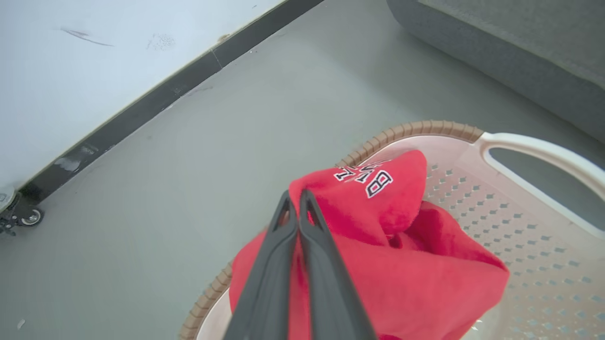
How much farther away does the surface at (x=180, y=79) sit than the surface at (x=529, y=73)? In centimeters, please.
23.0
Checking: how far is the surface at (x=145, y=41) from my camera right now? In centimeters, please.
40.7
Distance between the surface at (x=204, y=243) and the surface at (x=180, y=79) please
In centimeters, please.
35.9
Work out how far the surface at (x=204, y=243) is from the camera's viewpoint. In centimeters, please.
36.9
Estimate the distance between the camera and the surface at (x=78, y=247). In centimeters, please.
40.7
Say how far the surface at (x=145, y=41) is from the surface at (x=503, y=174). In centimeters, please.
56.3
Tell me whether the surface at (x=119, y=268) is closer to the camera than the surface at (x=503, y=174). Yes or no?
no
